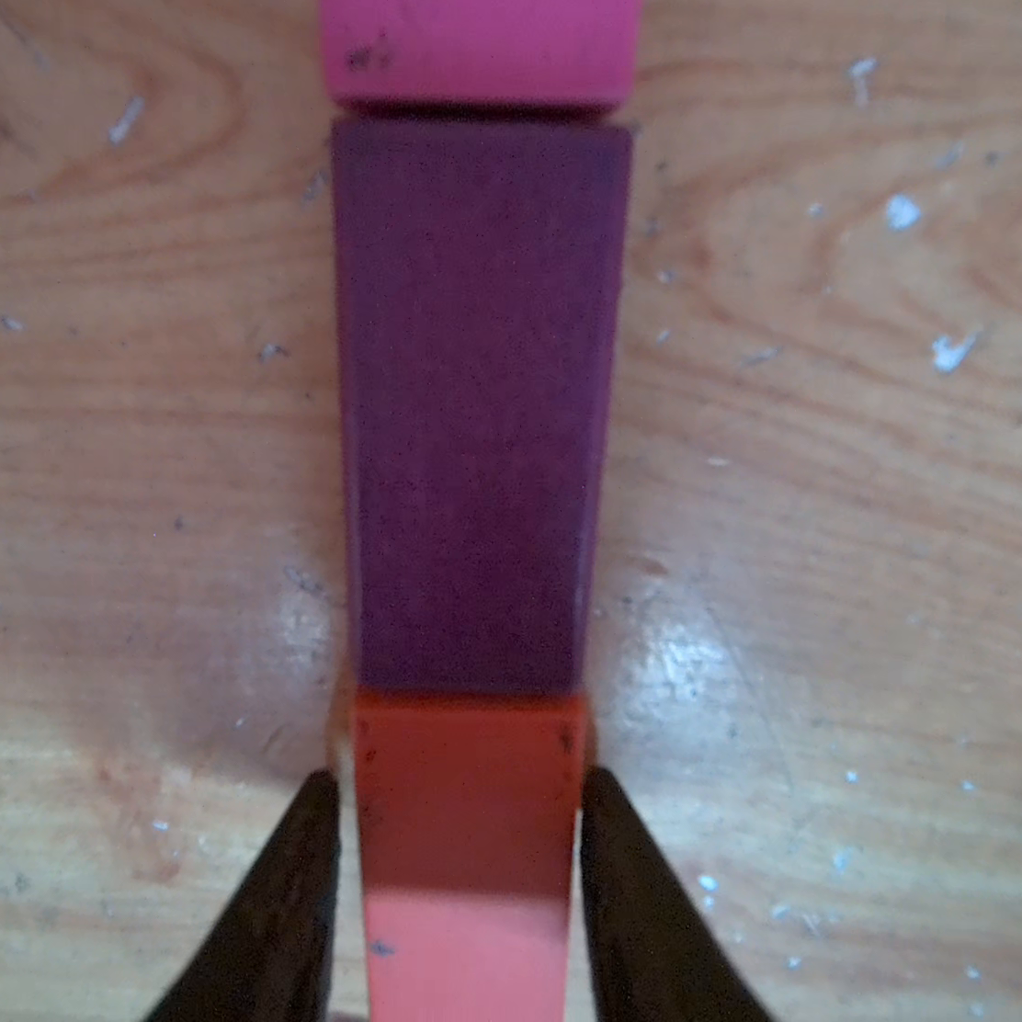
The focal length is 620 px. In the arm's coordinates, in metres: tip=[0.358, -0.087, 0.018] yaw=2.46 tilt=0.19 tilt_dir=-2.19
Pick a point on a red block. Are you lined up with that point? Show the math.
Red block: pixel (461, 836)
Going straight down, the gripper lands at: (458, 801)
Gap right in the picture: about 0.001 m
Gap up in the picture: about 0.008 m (as if seen from straight overhead; perspective puts the point's pixel below the landing spot)
Picture right, in the arm's axes = (cos(yaw), sin(yaw)) = (cos(2.46), sin(2.46)) = (-0.777, 0.630)
Picture up, in the arm's axes = (-sin(yaw), cos(yaw)) = (-0.630, -0.777)
Move = gap right * picture right + gap up * picture up = 0.001 * (-0.777, 0.630) + 0.008 * (-0.630, -0.777) = (-0.006, -0.006) m
Goal = tip + move = (0.358, -0.087) + (-0.006, -0.006) = (0.352, -0.093) m
Distance to move = sqrt((-0.006)^2 + (-0.006)^2) = 0.008 m
Lined up (within 0.02 m)? 0.008 < 0.02, so yes
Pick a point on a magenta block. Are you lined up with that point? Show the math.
Magenta block: pixel (477, 5)
Going straight down, the gripper lands at: (458, 801)
Gap right in the picture: about 0.002 m
Gap up in the picture: about 0.096 m
Picture right, in the arm's axes = (cos(yaw), sin(yaw)) = (cos(2.46), sin(2.46)) = (-0.777, 0.630)
Picture up, in the arm's axes = (-sin(yaw), cos(yaw)) = (-0.630, -0.777)
Move = gap right * picture right + gap up * picture up = 0.002 * (-0.777, 0.630) + 0.096 * (-0.630, -0.777) = (-0.062, -0.073) m
Goal = tip + move = (0.358, -0.087) + (-0.062, -0.073) = (0.296, -0.160) m
Distance to move = sqrt((-0.062)^2 + (-0.073)^2) = 0.096 m
Lined up (within 0.02 m)? 0.096 >= 0.02, so no
